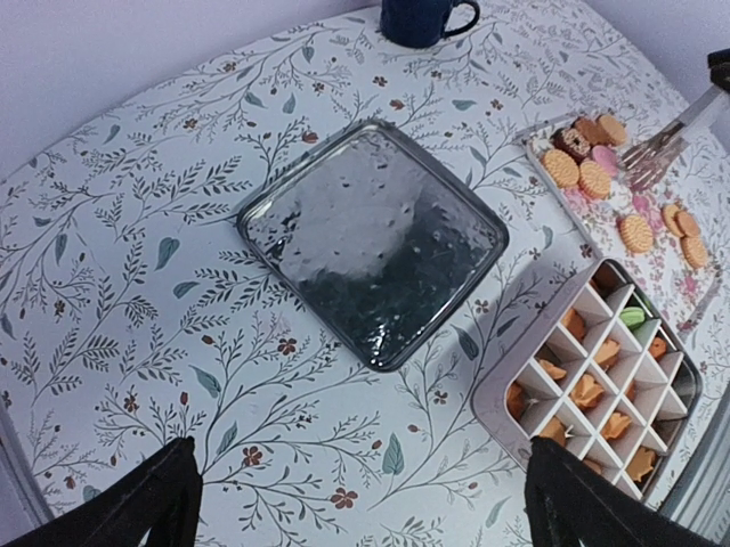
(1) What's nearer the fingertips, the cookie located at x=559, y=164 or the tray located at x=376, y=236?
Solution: the tray
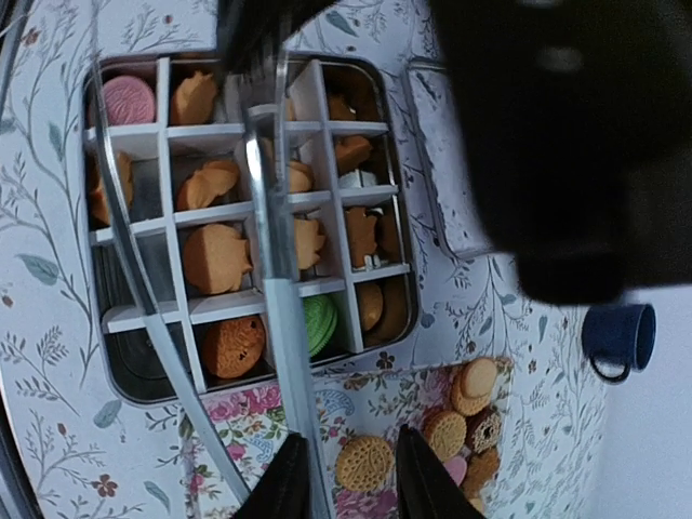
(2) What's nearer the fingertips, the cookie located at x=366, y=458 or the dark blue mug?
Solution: the cookie
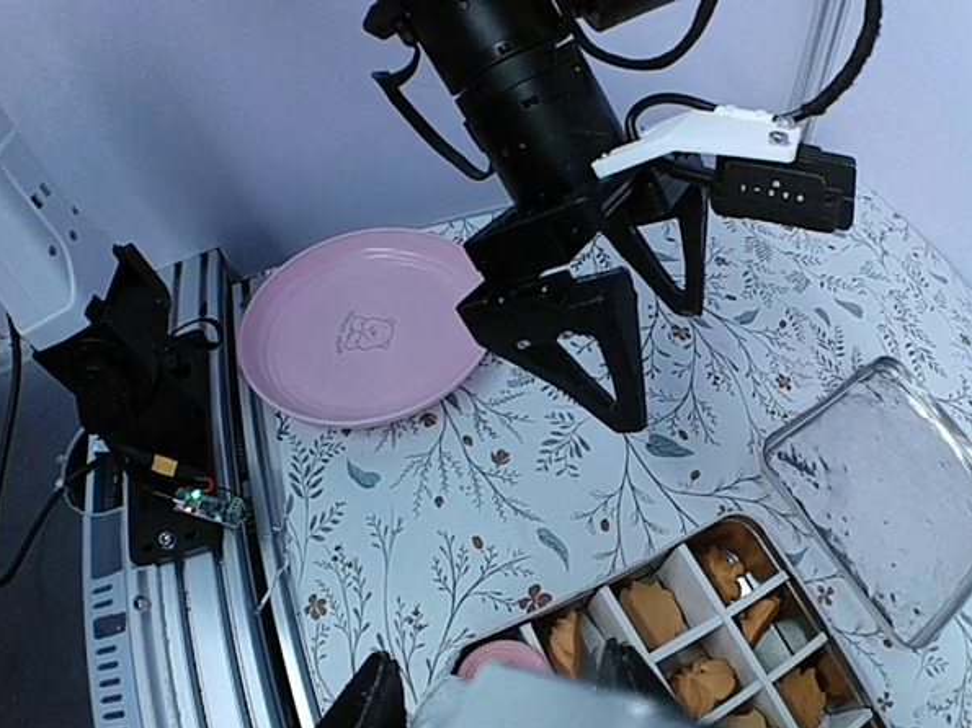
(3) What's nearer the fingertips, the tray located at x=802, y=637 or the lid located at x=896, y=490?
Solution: the tray
